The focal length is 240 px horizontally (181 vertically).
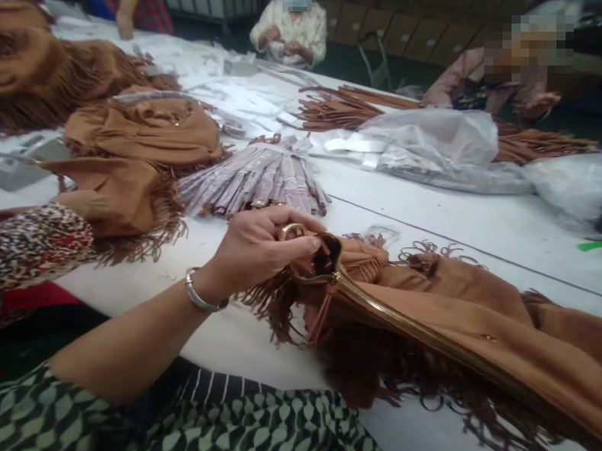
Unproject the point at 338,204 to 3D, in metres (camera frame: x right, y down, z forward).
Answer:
(0.107, -0.080, 0.720)

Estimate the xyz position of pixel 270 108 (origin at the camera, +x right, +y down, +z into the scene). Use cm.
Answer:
(-13.0, -62.1, 100.7)

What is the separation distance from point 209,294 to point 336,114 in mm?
1087

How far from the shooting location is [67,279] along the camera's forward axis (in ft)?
1.590

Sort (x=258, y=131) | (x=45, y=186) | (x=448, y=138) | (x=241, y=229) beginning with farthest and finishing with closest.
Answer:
(x=258, y=131) > (x=448, y=138) > (x=45, y=186) > (x=241, y=229)

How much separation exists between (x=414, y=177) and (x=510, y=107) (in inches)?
38.63

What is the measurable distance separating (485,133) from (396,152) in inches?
9.84

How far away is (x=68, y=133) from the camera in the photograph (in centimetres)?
70.9

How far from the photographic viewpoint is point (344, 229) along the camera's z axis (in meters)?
0.678

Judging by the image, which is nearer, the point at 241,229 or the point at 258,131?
the point at 241,229

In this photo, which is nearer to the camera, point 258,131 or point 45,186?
point 45,186

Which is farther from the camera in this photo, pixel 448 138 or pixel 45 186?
pixel 448 138

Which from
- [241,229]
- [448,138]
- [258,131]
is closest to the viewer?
[241,229]

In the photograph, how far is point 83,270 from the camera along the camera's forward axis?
50.7 cm

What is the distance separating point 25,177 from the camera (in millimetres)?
623

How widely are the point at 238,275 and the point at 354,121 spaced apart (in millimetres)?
1055

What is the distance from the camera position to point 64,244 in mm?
301

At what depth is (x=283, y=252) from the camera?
0.192m

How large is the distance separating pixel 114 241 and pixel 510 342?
2.493ft

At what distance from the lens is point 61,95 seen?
79.4 centimetres

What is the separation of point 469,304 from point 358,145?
832 millimetres

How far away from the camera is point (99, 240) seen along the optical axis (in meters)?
0.563

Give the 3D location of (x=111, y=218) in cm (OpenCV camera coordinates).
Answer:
(-41.7, -2.0, 49.9)
